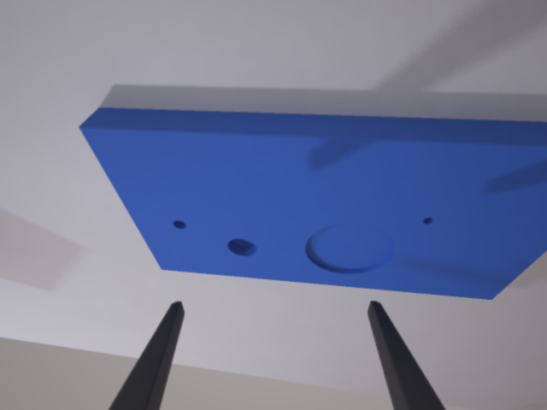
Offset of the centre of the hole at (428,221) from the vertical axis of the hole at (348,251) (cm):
4
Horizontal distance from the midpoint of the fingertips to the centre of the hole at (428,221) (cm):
7
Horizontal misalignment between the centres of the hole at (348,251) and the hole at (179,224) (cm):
9
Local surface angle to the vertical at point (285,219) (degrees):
90
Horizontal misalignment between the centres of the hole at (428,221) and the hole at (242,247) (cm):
10
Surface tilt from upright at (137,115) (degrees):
0
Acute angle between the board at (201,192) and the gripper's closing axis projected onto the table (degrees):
1
